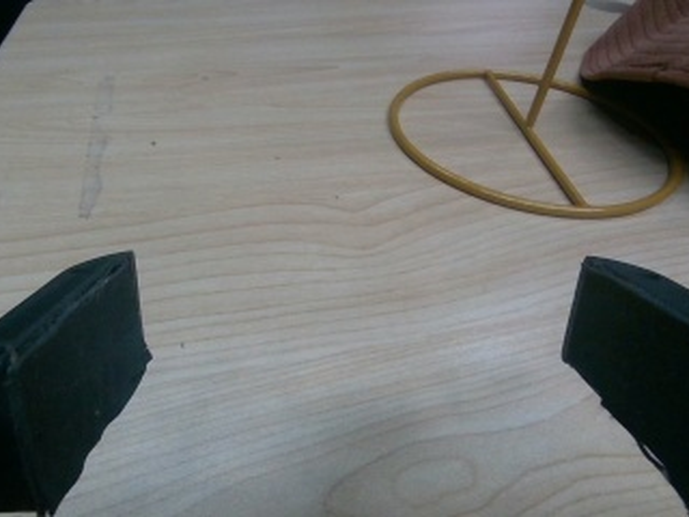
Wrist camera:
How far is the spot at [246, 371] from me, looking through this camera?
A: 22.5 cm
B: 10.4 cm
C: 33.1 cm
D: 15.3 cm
D
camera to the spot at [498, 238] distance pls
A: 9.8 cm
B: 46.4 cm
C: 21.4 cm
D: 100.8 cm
C
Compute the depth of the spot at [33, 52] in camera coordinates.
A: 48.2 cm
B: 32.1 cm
B
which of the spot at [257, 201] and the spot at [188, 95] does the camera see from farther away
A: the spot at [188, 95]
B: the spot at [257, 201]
A
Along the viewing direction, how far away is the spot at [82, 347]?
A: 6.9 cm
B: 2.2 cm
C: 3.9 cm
A
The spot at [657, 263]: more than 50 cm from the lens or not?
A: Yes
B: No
B
